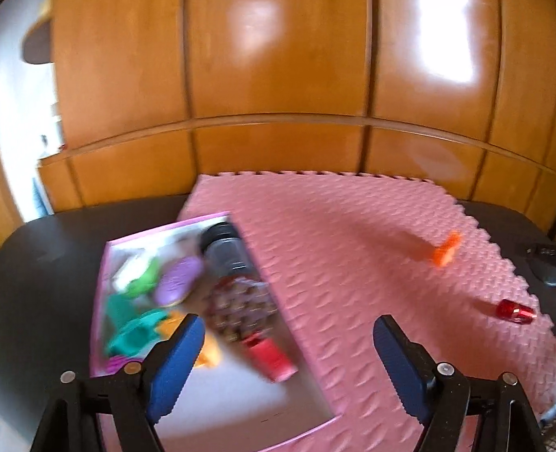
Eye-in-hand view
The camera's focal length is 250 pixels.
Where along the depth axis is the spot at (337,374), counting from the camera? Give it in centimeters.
19.0 centimeters.
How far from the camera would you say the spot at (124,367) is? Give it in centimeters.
6.4 centimeters.
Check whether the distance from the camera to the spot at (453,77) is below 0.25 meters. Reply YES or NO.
NO.
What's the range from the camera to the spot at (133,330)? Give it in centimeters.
18.9 centimeters.
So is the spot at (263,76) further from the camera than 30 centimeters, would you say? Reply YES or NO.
YES.
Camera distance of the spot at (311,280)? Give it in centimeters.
28.9 centimeters.
